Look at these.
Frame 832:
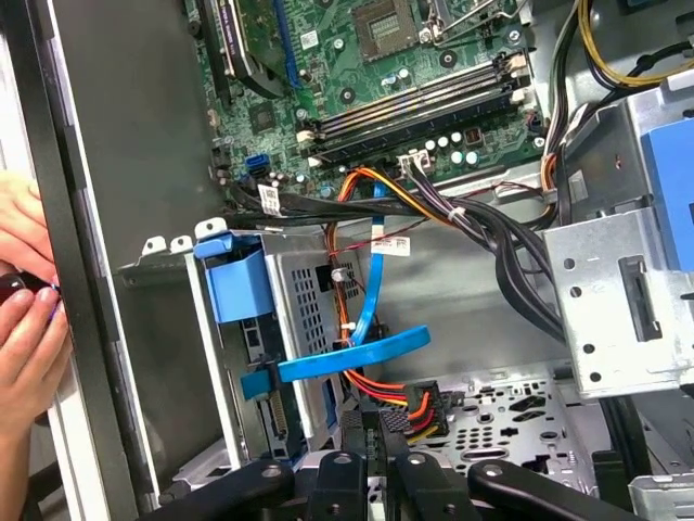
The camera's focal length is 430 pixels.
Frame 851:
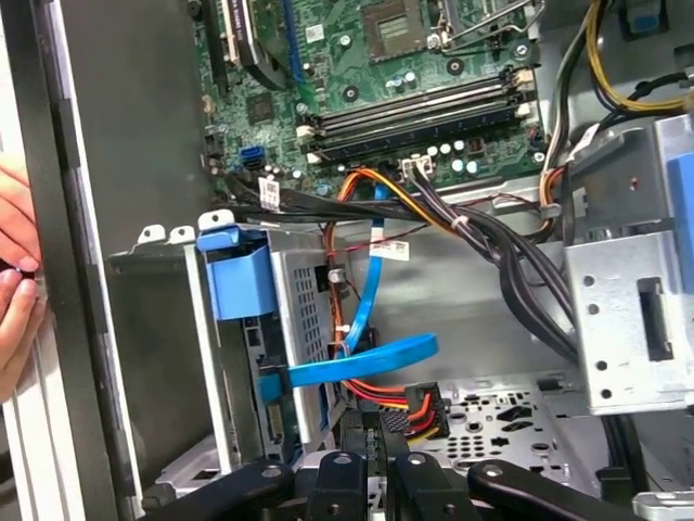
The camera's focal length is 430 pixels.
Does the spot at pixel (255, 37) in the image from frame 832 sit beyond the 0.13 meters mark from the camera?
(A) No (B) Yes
B
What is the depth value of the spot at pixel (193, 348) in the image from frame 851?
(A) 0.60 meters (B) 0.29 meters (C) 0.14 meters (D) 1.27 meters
B
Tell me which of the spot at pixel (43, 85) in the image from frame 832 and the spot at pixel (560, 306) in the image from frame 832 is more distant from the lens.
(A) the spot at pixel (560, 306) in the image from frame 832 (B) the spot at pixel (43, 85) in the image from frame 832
B
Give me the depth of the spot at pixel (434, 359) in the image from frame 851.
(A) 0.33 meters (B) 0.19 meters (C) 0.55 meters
A
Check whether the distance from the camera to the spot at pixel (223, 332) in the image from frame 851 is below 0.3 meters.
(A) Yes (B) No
A
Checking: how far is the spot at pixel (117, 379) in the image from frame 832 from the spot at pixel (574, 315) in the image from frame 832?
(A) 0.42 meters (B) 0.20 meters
B
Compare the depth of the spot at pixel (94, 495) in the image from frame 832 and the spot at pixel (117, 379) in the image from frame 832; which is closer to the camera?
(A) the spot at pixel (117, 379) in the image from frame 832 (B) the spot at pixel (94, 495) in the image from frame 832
A
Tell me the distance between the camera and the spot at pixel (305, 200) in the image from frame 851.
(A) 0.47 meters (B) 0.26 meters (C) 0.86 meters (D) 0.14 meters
B
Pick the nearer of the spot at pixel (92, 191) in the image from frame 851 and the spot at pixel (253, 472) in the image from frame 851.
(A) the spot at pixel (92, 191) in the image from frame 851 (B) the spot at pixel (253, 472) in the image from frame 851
B
